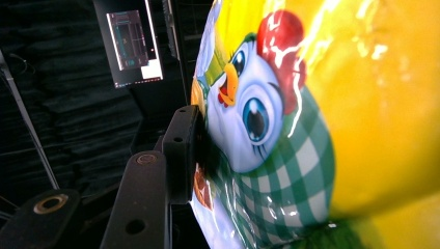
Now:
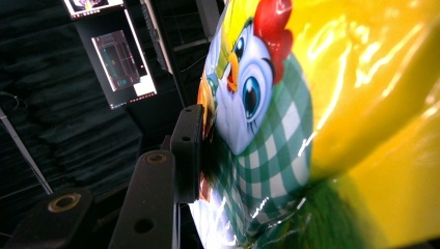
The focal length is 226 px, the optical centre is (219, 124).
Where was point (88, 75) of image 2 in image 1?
[99, 50]
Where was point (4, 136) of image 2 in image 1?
[9, 98]
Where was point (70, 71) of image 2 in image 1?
[81, 43]
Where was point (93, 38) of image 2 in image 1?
[108, 14]
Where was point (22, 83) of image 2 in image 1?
[33, 48]
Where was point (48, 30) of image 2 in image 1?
[66, 0]
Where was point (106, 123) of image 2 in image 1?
[109, 101]
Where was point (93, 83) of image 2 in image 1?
[103, 59]
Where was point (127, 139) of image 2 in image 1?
[127, 120]
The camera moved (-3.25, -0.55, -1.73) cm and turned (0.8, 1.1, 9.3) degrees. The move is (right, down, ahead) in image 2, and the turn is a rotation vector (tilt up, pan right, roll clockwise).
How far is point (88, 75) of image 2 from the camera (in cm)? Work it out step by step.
In image 1: (99, 50)
Lens distortion: small
With the camera's turn undone = (99, 50) rotated by (-0.8, -1.1, -9.3) degrees = (84, 73)
Shift in x = 84 − 88 = -4 px, too small to triangulate
Depth by eye ≈ 194.3 cm
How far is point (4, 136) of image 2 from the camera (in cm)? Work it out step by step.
In image 1: (9, 98)
Lens distortion: small
With the camera's turn undone = (9, 98) rotated by (-0.8, -1.1, -9.3) degrees = (0, 136)
Shift in x = 0 − 4 = -4 px, too small to triangulate
Depth by eye ≈ 200.2 cm
